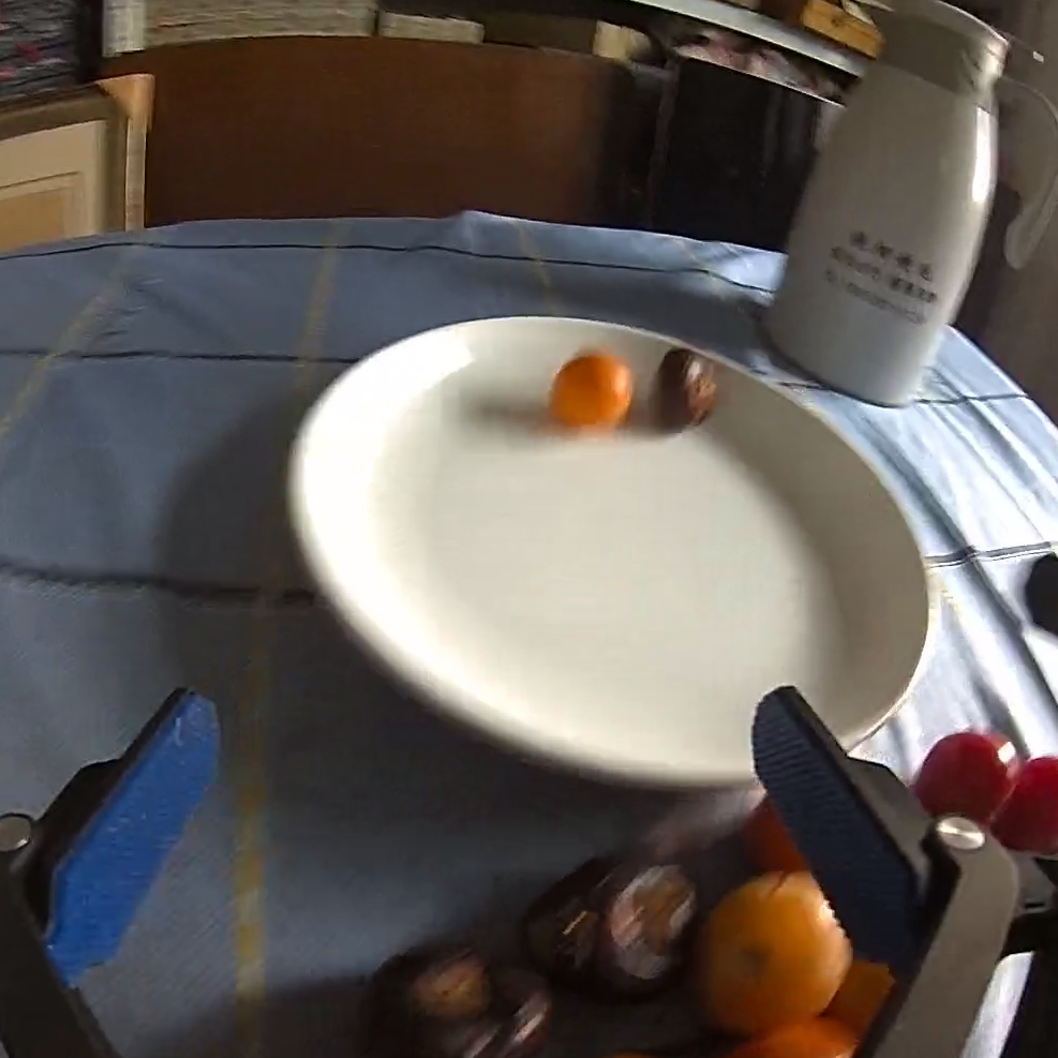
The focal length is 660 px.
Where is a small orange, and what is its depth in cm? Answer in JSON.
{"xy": [775, 951], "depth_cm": 12.0}
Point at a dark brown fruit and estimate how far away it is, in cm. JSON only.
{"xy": [686, 385], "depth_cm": 31.5}
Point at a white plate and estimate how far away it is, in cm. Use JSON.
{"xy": [609, 598], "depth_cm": 23.8}
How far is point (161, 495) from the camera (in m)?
0.251
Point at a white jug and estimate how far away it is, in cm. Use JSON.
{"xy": [889, 225], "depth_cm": 34.0}
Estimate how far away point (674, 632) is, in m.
0.228
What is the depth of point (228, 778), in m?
0.171
